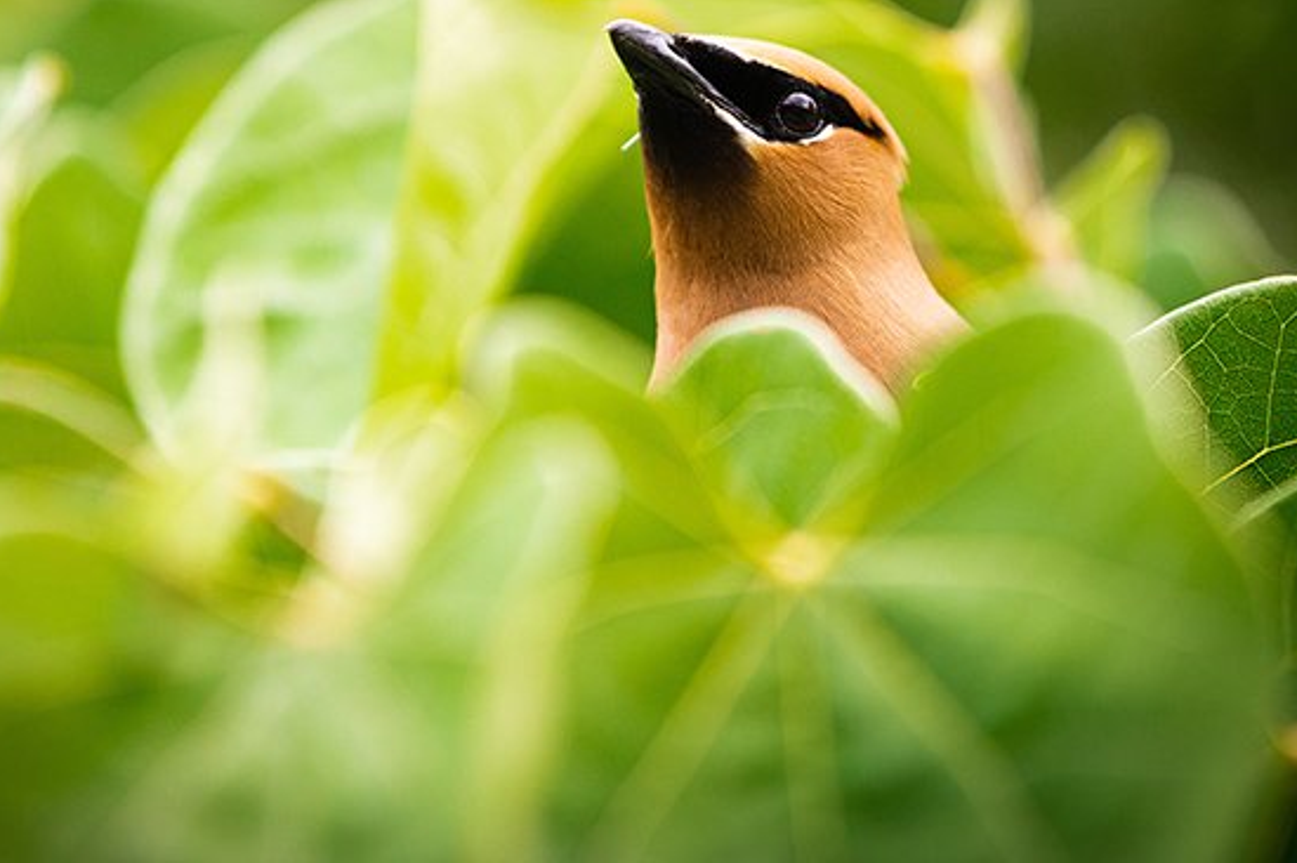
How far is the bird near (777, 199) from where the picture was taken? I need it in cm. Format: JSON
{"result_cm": 31.9}
